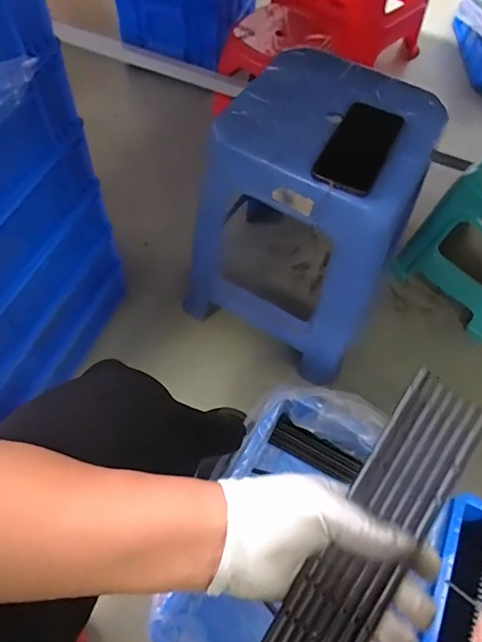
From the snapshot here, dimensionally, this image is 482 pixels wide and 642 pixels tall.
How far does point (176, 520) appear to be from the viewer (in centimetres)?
24.6

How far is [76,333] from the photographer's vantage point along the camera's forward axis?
0.734 meters

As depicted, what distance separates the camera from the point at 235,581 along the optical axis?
0.248m

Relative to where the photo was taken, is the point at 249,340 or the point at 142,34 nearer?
the point at 249,340

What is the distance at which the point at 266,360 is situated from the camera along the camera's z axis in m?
0.895

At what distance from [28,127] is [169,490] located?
16.86 inches

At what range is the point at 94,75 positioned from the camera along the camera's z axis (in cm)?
106.4

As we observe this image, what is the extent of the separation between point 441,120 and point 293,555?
60.6 centimetres

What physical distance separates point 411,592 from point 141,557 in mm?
165

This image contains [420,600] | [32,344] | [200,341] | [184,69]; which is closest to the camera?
[420,600]

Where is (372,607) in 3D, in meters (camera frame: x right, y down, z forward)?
(0.081, 0.177, 0.268)

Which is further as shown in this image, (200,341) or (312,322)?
(200,341)

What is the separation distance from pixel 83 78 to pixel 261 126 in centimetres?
71.6

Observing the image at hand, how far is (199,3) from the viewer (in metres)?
1.043

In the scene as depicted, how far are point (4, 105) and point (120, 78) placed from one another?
0.779m

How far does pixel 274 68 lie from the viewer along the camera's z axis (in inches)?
24.45

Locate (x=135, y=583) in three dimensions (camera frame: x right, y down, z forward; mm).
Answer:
(-62, 154, 253)

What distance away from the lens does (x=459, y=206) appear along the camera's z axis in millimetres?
809

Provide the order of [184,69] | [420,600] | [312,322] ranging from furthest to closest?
[184,69]
[312,322]
[420,600]

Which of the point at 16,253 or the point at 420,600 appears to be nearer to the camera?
the point at 420,600

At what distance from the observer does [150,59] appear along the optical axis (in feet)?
3.565

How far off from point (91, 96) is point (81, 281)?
2.046 feet

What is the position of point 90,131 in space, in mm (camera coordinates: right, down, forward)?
(-365, -462, 1052)
